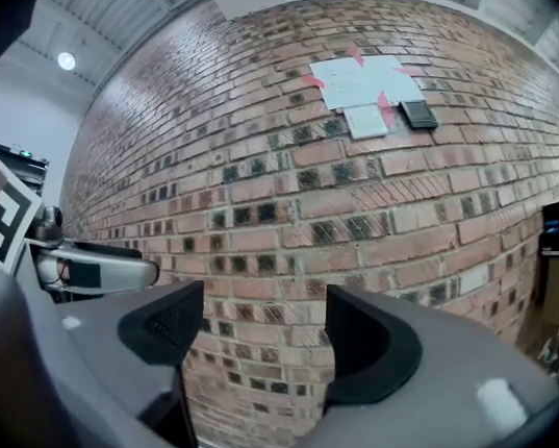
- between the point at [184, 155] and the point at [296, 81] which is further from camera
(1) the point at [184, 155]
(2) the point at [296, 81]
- 1
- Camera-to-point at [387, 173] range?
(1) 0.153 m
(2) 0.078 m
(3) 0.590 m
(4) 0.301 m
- 4
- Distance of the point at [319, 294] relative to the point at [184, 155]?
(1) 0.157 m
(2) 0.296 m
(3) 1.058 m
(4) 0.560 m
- 4
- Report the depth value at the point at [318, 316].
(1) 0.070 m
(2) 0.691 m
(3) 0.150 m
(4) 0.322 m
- 4
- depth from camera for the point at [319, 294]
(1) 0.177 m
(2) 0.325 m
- 2
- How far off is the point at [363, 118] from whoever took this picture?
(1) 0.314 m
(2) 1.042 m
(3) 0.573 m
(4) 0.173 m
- 1
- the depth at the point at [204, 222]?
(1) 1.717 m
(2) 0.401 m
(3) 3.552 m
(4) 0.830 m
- 2
